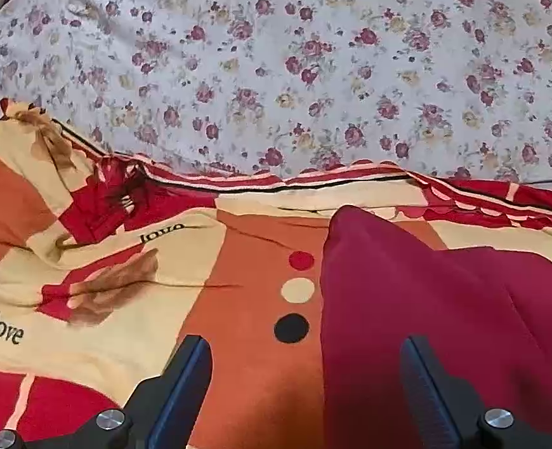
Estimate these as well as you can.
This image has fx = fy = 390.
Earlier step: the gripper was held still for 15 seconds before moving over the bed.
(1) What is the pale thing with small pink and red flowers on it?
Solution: It is a floral-print fabric, such as a sheet or cover.
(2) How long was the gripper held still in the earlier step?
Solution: 15 seconds
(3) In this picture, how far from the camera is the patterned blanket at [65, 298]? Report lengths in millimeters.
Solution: Roughly 355mm
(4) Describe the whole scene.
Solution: A blanket in orange, cream and red with printed words and dots is spread out, and a plain dark red cloth lies on its right side. Behind it is pale fabric covered in small flowers. Dark gripper fingers show along the bottom edge.
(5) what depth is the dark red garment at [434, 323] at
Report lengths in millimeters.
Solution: Roughly 209mm
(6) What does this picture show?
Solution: A dark red piece of fabric, likely a garment, lies on a colourful patterned blanket, with gripper fingers in the foreground.
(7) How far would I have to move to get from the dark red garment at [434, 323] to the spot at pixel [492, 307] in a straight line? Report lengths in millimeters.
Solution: Roughly 47mm
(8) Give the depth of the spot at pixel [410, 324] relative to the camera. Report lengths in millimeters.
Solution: Roughly 209mm
